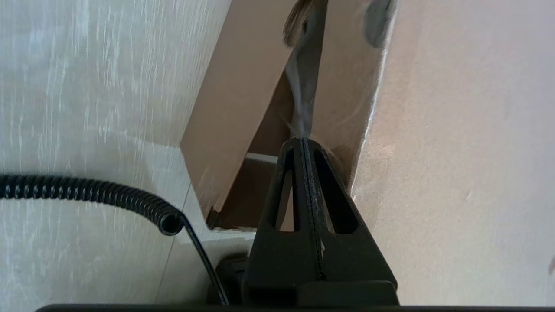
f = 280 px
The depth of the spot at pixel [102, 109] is 10.4 inches.
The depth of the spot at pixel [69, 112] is 10.2 inches.
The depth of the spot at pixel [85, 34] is 9.8 inches.
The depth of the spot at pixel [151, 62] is 11.0 inches.
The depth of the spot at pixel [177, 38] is 10.8 inches.
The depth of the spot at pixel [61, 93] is 10.1 inches.
